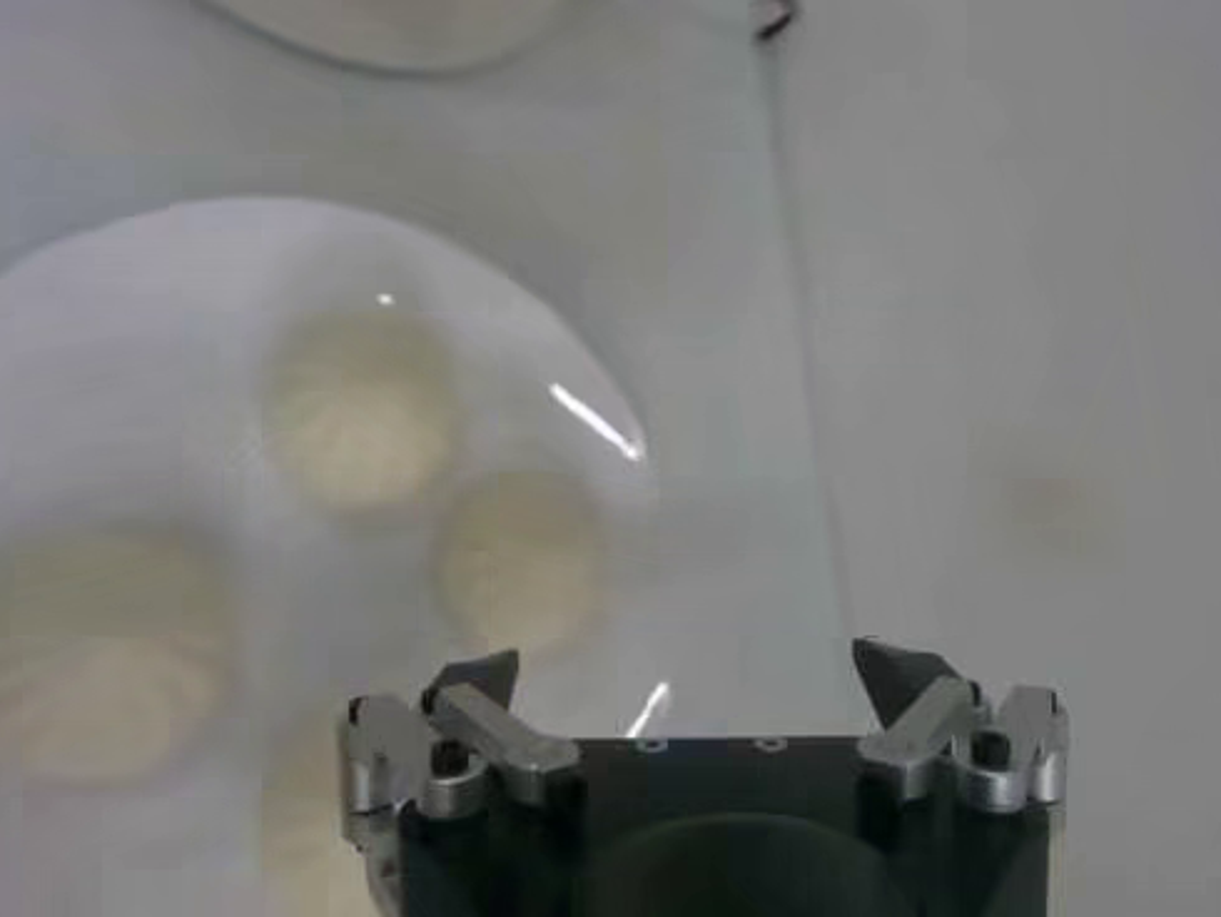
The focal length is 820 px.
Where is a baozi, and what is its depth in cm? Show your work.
Position in the image: (519, 554)
Opposite edges: (520, 474), (520, 646)
Size in the image = 646 - 474 = 172 px
True size: about 8.0 cm
Distance = focal length * true size / size in the image = 820 * 8.0 / 172 = 38.1 cm
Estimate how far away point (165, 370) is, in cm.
30.8
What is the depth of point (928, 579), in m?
0.491
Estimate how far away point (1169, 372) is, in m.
0.386
